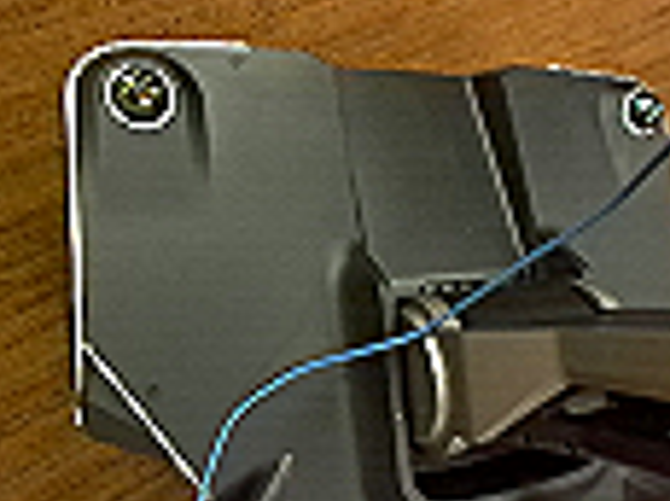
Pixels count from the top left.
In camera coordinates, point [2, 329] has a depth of 67.8 centimeters.
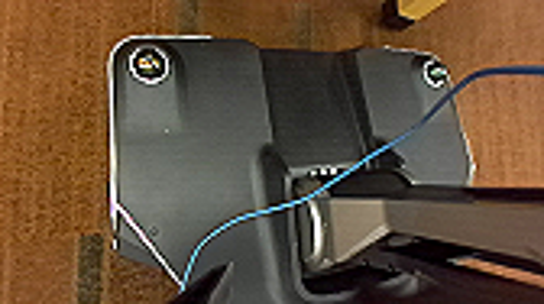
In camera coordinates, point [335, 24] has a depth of 89.5 centimeters.
